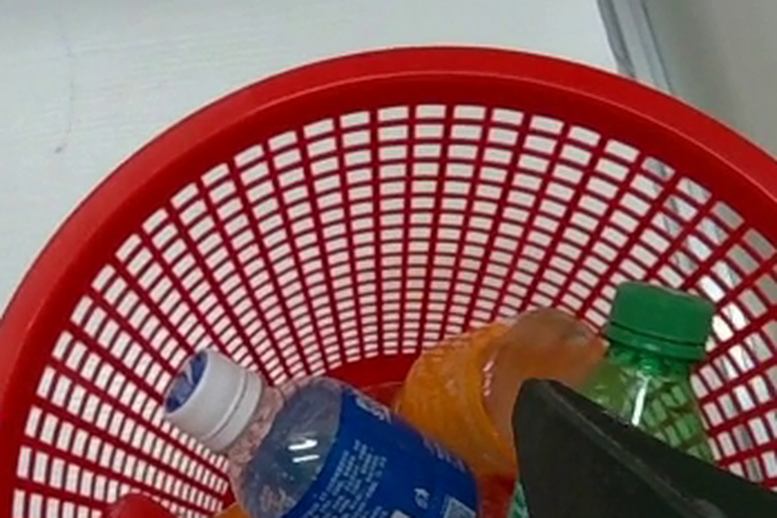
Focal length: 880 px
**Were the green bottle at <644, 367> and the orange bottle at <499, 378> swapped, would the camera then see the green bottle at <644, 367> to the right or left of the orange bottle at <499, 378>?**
Left

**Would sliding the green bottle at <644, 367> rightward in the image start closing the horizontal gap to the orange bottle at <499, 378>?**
No

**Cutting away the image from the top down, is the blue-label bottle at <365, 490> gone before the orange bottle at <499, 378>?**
No

